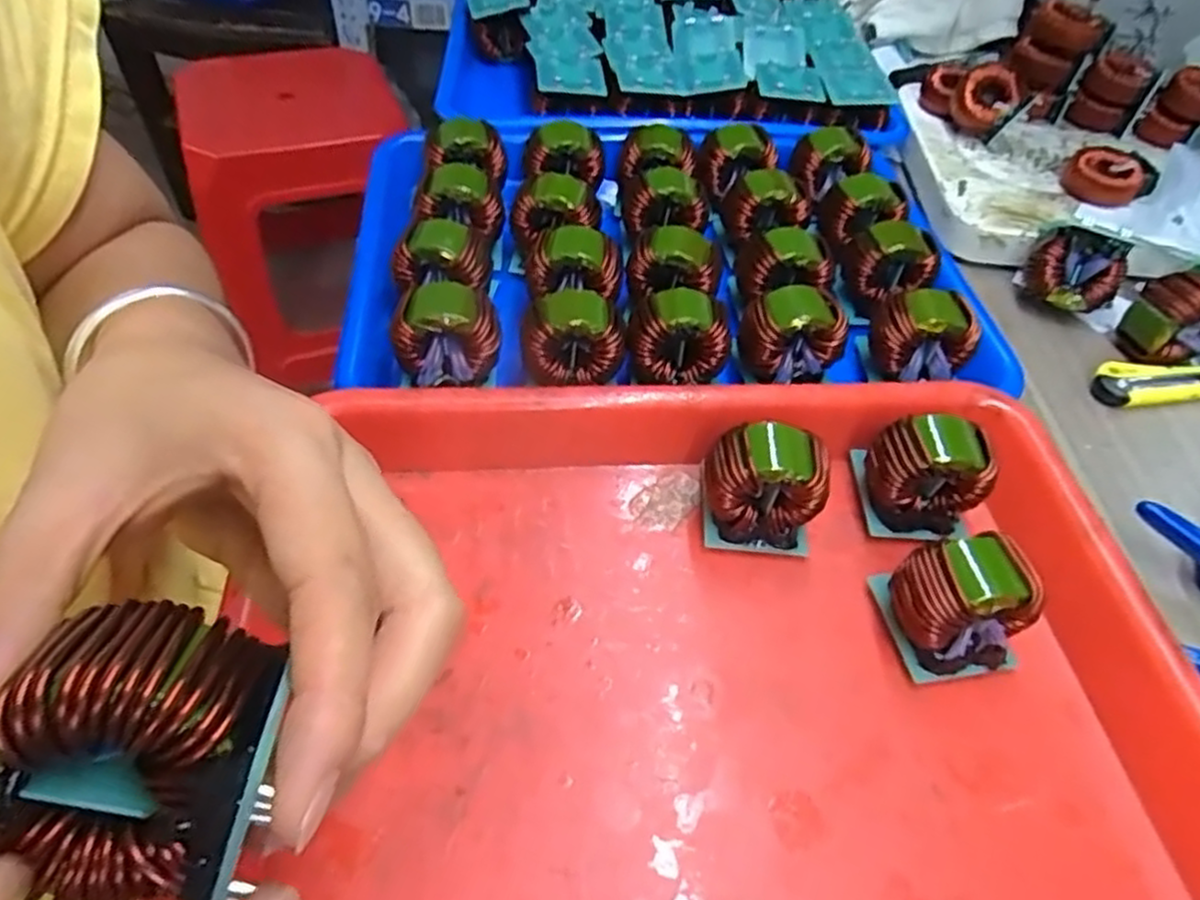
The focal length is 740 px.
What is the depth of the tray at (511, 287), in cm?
41.5
